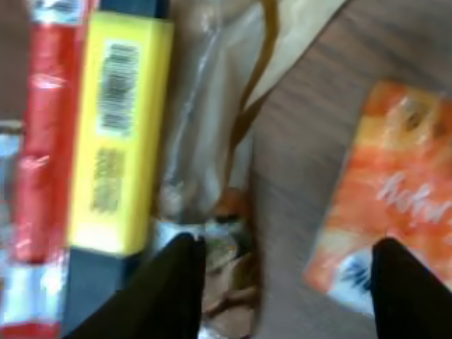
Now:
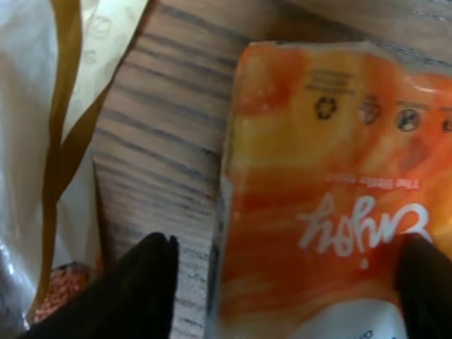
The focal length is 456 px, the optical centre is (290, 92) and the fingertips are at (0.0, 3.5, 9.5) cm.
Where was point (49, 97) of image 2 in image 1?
[244, 86]
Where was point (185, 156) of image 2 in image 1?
[311, 139]
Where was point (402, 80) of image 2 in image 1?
out of view
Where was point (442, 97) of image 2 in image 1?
out of view
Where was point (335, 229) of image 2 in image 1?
[398, 193]
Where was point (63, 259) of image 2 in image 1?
[232, 184]
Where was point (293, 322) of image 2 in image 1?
[362, 243]
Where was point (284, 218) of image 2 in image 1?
[371, 178]
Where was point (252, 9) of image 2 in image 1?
[373, 55]
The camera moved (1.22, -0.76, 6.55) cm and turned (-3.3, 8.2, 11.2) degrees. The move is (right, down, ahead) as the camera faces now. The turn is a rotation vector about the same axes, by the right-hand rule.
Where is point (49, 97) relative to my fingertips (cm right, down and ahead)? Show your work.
In image 1: (244, 86)
Lens distortion: small
Without the rotation = (244, 86) rotated by (3.3, -8.2, -11.2) degrees = (174, 75)
Shift in x = 174 - 49 = 125 px
Pixels from centre = 174 - 290 = -116 px
Depth = (focal length * move right - pixels from centre * move ahead) / shift = (456 * 1.22 - (-116) * 6.55) / 125 = (556.32 - (-759.8)) / 125 = 1316.12 / 125 = 10.5 cm
Right of the camera = (x - centre x) * depth / focal length = (49 - 290) * 10.5 / 456 = -5.5 cm
Down from the camera = (y - centre y) * depth / focal length = (97 - 92) * 10.5 / 456 = 0.1 cm
From the fingertips = (right, down, depth) - fingertips = (-5.5, 0.1, 10.5) - (0.0, 3.5, 9.5) = (-5.5, -3.4, 1.0) cm
Between the fingers? no
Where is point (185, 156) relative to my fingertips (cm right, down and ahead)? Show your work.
In image 1: (311, 139)
Lens distortion: small
Without the rotation = (311, 139) rotated by (3.3, -8.2, -11.2) degrees = (252, 114)
Shift in x = 252 - 185 = 67 px
Pixels from centre = 252 - 290 = -38 px
Depth = (focal length * move right - pixels from centre * move ahead) / shift = (456 * 1.22 - (-38) * 6.55) / 67 = (556.32 - (-248.9)) / 67 = 805.22 / 67 = 12.0 cm
Right of the camera = (x - centre x) * depth / focal length = (185 - 290) * 12.0 / 456 = -2.8 cm
Down from the camera = (y - centre y) * depth / focal length = (156 - 92) * 12.0 / 456 = 1.7 cm
From the fingertips = (right, down, depth) - fingertips = (-2.8, 1.7, 12.0) - (0.0, 3.5, 9.5) = (-2.8, -1.8, 2.5) cm
Between the fingers? no
